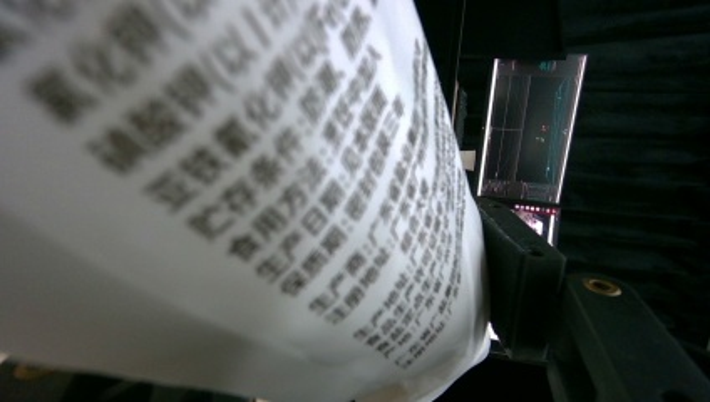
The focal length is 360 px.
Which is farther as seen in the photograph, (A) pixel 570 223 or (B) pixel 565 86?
(A) pixel 570 223

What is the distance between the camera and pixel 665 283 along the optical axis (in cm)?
198.5

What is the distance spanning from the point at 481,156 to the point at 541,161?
0.908 feet

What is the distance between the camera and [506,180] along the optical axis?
1771mm

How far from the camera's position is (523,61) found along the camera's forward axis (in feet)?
5.442

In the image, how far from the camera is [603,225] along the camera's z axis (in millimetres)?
2028

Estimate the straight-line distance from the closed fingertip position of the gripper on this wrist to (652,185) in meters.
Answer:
2.437

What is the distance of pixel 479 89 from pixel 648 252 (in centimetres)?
132.0

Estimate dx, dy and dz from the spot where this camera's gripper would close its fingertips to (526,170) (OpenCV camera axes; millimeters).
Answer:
(824, -162, 1632)

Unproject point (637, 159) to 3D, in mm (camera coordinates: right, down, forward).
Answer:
(1522, -226, 1935)

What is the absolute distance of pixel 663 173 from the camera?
1925mm

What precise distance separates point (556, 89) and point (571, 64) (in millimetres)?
117

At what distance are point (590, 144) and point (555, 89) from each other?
52.1 cm

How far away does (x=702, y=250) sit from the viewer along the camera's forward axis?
194.6 cm

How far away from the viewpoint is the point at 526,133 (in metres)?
1.712

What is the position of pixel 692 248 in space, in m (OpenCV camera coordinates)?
(1.835, 0.253, 1.955)

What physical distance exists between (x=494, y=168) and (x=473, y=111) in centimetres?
31.5

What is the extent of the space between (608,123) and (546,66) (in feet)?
1.940

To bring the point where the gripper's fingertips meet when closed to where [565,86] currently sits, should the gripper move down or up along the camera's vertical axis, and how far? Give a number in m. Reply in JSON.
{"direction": "up", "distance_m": 0.532}

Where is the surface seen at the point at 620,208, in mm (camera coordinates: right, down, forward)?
(1479, 36, 1999)

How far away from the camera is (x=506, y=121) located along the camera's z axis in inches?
67.69

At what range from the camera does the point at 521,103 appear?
5.547 ft
